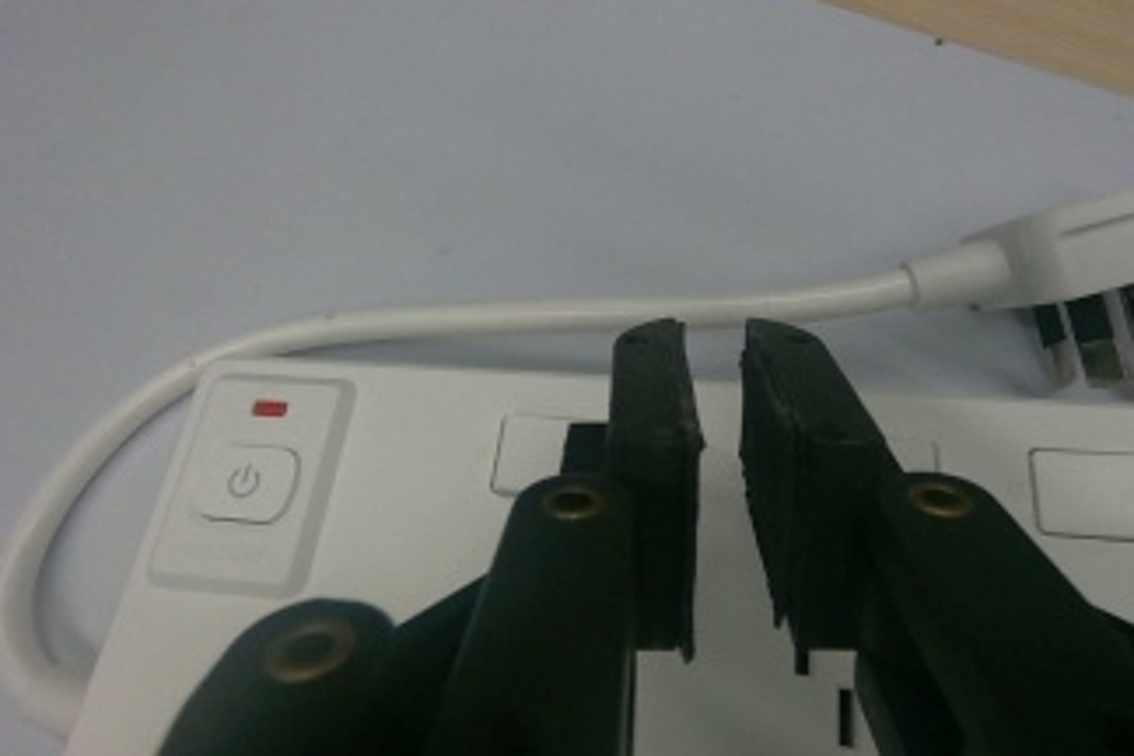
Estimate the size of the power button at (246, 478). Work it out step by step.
Actual size ≈ 1.4 cm
Edges: (246, 446), (246, 523)
Size in pixels = 523 - 446 = 77 px
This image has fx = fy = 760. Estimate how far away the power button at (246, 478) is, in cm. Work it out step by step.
Depth = focal length * actual size / size in pixels = 760 * 1.4 / 77 = 13.8 cm
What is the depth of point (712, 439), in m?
0.11
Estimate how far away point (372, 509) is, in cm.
12.9
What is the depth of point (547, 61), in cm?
20.4
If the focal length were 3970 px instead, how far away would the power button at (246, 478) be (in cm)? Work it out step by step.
Depth = focal length * actual size / size in pixels = 3970 * 1.4 / 77 = 72.2 cm
